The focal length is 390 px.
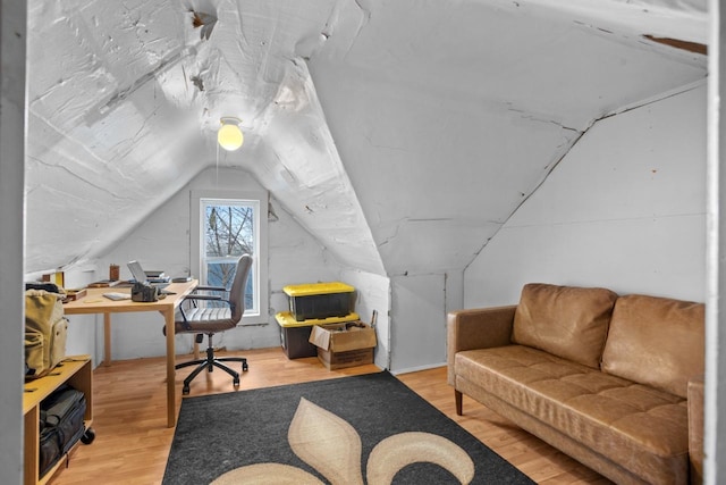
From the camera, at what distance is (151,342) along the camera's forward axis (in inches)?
151

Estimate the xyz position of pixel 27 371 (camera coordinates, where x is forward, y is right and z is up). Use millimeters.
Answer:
(1714, -1481, -571)

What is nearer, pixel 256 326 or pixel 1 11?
pixel 1 11

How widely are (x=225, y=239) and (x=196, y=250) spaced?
34 cm

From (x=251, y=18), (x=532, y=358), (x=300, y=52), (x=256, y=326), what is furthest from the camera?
(x=256, y=326)

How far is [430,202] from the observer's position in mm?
2811

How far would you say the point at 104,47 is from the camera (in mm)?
1142

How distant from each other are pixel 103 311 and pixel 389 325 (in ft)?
6.83

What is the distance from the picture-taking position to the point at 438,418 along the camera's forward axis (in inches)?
97.5

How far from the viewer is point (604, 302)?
87.7 inches

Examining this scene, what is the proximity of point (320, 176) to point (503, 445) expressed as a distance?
2.03m

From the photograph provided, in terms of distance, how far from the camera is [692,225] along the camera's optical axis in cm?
197

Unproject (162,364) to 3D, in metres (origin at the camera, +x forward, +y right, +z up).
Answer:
(3.64, -1.88, -1.14)

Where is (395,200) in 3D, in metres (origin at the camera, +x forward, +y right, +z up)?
(2.70, 0.23, 0.29)

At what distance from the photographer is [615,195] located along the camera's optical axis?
7.73ft

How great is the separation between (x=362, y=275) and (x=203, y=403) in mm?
1787

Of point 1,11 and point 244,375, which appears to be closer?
point 1,11

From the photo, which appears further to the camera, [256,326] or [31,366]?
[256,326]

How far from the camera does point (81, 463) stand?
79.5 inches

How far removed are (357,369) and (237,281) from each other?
130cm

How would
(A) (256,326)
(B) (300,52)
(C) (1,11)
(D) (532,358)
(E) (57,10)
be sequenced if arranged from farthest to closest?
1. (A) (256,326)
2. (D) (532,358)
3. (B) (300,52)
4. (E) (57,10)
5. (C) (1,11)

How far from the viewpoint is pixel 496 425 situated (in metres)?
2.39

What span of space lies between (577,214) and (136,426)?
10.4 ft
